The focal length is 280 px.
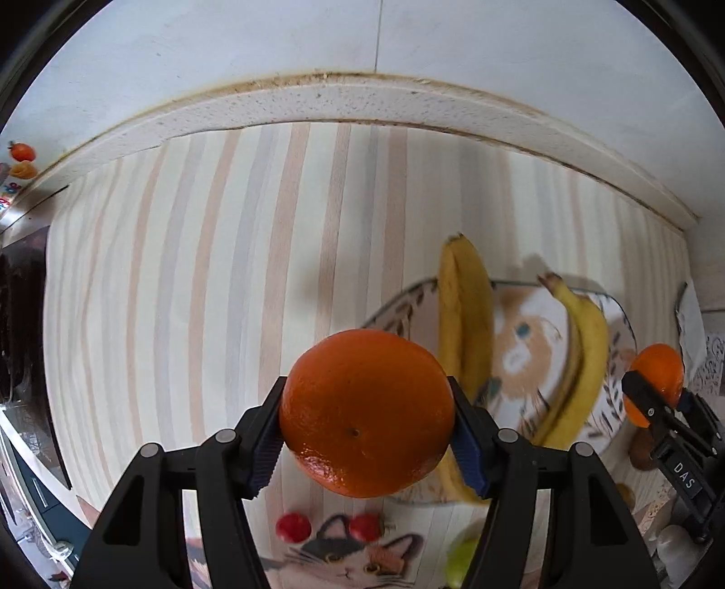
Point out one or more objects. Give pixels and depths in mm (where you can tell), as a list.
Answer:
- cat mat (344,562)
- patterned plate (520,344): 181 mm
- green fruit (460,562)
- brown fruit (640,448)
- wall ledge (362,104): 176 mm

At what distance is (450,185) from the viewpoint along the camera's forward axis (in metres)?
0.194

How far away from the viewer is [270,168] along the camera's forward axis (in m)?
0.190

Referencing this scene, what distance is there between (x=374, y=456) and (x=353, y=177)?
18.5 centimetres

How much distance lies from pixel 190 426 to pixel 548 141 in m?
0.393

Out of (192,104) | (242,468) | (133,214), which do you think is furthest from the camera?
(133,214)

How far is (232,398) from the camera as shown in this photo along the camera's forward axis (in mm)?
180

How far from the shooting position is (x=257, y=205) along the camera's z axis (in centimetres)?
18.8

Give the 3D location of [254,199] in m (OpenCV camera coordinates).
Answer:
(-0.084, -0.082, 0.189)

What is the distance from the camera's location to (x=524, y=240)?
7.63 inches

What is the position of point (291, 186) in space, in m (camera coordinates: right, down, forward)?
(-0.055, -0.091, 0.190)

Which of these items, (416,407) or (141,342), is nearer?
(416,407)

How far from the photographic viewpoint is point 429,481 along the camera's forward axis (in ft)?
0.535

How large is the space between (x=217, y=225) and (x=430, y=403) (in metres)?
0.194

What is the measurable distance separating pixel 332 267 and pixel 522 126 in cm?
20.0

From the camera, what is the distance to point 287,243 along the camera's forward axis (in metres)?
0.188

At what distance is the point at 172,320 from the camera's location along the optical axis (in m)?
0.181

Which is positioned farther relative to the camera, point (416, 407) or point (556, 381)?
point (556, 381)
